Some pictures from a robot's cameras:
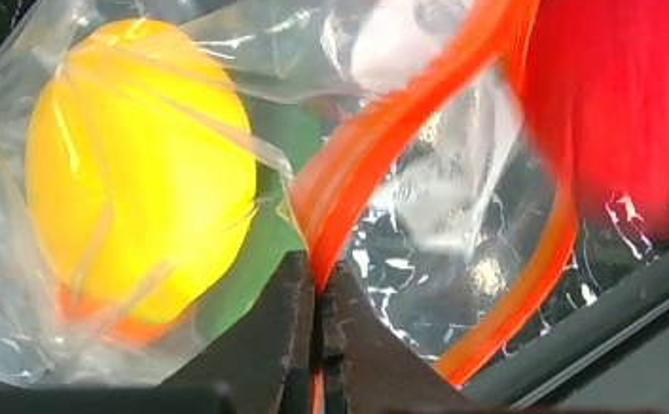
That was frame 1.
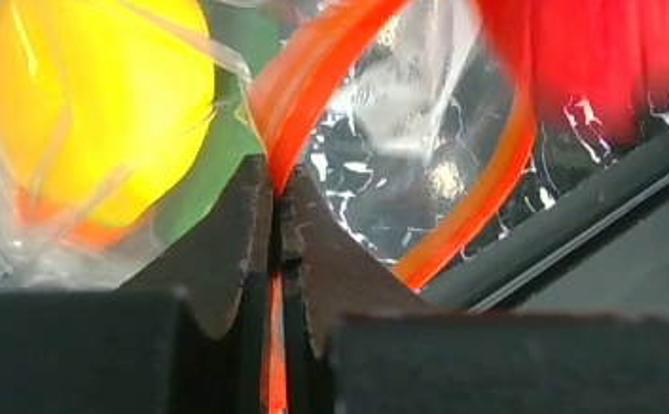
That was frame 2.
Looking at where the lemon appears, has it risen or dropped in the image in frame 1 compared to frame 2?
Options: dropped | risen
dropped

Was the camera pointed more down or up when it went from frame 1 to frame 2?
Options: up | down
down

